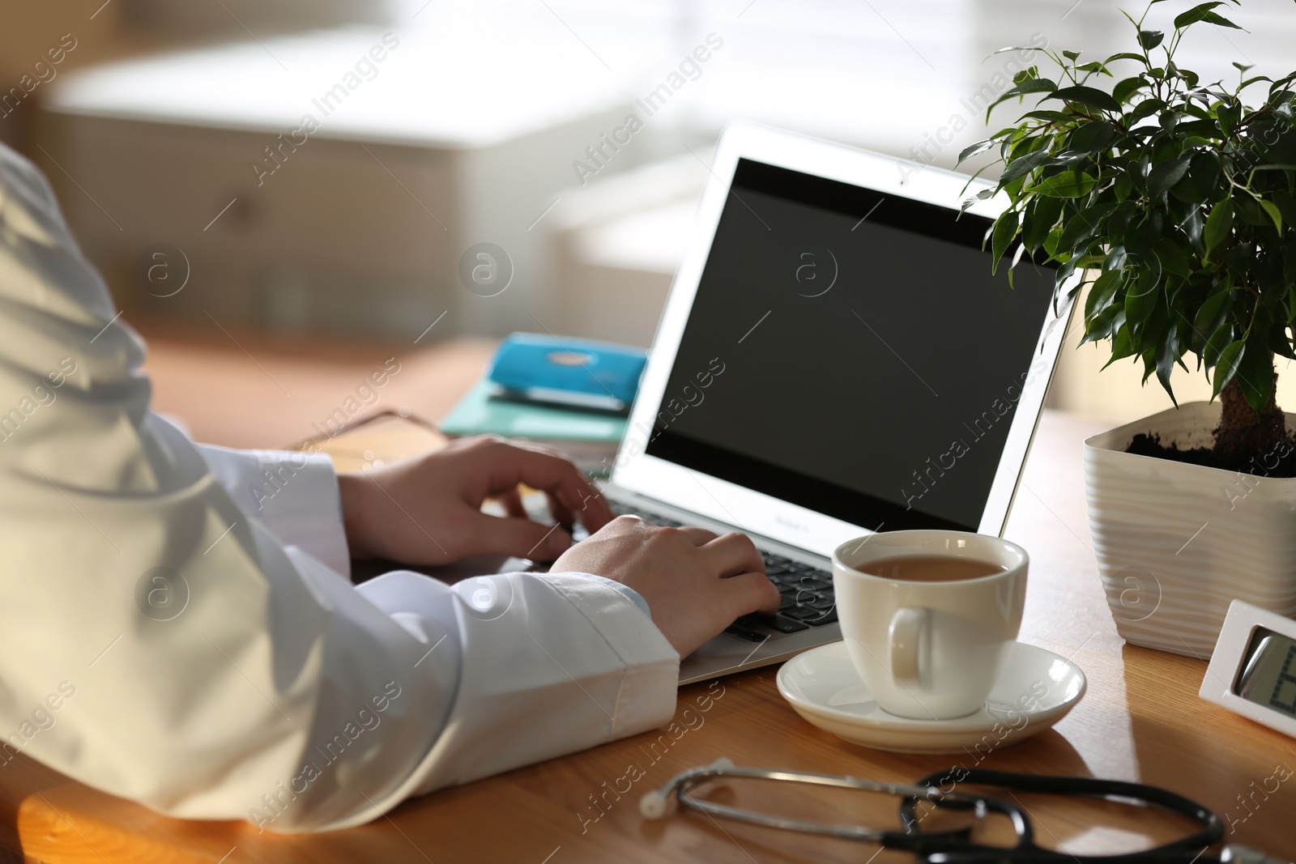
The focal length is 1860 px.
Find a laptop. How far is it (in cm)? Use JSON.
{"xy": [835, 371], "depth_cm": 111.4}
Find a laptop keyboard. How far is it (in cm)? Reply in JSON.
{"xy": [788, 582], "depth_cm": 103.7}
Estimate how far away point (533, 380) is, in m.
1.39
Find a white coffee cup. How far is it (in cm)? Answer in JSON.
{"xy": [928, 621], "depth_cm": 84.7}
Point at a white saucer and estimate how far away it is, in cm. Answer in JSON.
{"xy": [978, 731], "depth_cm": 84.8}
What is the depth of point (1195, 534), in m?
0.93
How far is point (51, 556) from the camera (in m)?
0.76
